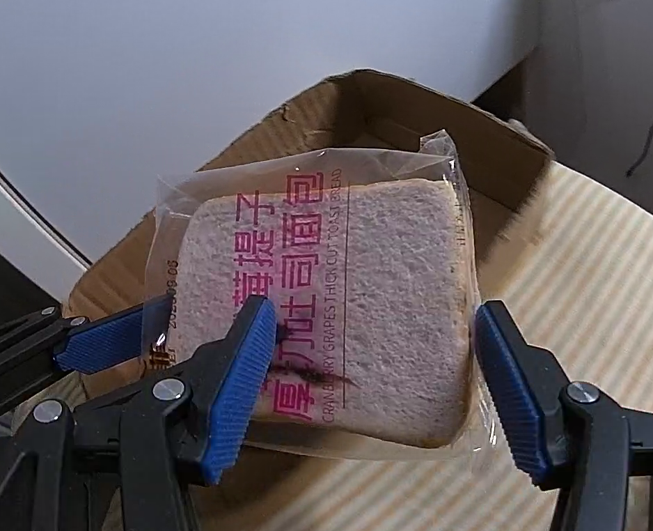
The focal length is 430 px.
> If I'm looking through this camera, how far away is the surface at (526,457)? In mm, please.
71 millimeters
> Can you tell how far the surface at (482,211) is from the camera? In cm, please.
24.9 centimeters
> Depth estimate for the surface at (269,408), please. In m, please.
0.128 meters
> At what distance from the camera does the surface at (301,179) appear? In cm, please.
13.8 centimeters
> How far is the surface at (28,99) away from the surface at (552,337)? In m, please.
0.338 meters
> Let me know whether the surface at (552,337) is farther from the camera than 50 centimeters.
no
